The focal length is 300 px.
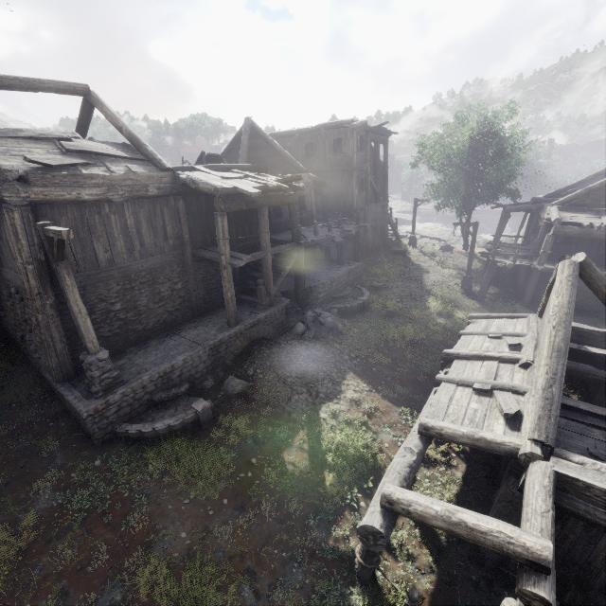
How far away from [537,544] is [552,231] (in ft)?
60.6

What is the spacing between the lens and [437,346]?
14875 millimetres

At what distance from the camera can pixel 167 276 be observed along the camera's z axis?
11.9 meters

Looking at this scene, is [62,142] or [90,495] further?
[62,142]

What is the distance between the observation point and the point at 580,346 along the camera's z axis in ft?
33.4

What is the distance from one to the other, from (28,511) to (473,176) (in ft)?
115

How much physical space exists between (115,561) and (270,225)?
1414 centimetres

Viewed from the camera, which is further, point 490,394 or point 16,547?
point 490,394

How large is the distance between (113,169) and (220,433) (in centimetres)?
917

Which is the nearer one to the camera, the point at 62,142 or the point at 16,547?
the point at 16,547

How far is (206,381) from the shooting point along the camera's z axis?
10875mm

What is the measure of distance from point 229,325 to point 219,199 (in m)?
4.82

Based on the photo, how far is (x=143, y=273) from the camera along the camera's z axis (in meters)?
11.1

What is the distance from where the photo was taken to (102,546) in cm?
635

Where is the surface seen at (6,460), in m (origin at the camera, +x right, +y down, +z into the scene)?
(-7.67, 4.07, 7.83)

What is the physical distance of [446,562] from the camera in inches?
262

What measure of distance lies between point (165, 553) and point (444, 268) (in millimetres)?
25393

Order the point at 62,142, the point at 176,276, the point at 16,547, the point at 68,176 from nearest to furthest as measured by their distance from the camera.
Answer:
the point at 16,547, the point at 68,176, the point at 62,142, the point at 176,276

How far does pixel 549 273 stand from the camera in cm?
1762

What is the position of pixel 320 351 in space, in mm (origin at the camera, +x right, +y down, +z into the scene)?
(778, 2165, 13453)

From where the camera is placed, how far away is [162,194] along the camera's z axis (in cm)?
1108

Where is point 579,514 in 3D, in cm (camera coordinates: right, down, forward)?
(500, 382, 546)

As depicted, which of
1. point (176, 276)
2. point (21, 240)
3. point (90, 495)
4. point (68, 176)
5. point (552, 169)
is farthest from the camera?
point (552, 169)
